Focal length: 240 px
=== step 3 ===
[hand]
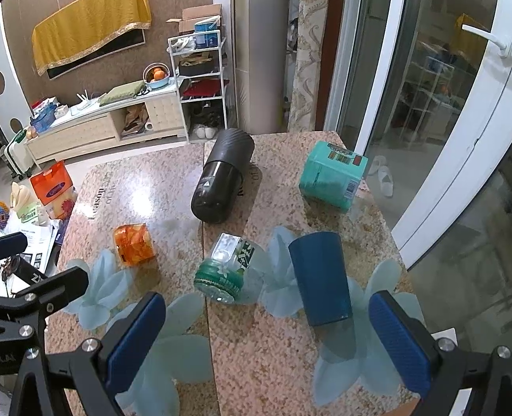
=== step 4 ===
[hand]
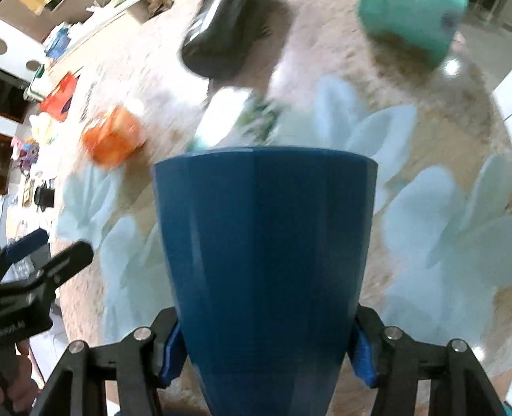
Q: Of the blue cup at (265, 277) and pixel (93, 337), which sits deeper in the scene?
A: pixel (93, 337)
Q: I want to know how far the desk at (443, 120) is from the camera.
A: about 20.0 centimeters
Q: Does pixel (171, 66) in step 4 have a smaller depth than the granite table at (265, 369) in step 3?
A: no
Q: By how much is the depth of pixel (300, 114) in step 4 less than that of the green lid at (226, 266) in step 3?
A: 5.4 centimeters
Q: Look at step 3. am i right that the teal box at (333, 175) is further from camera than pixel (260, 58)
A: no
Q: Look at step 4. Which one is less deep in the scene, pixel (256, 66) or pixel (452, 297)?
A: pixel (452, 297)
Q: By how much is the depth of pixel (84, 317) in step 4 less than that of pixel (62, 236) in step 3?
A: 39.7 centimeters
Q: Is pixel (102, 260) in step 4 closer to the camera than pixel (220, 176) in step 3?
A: yes
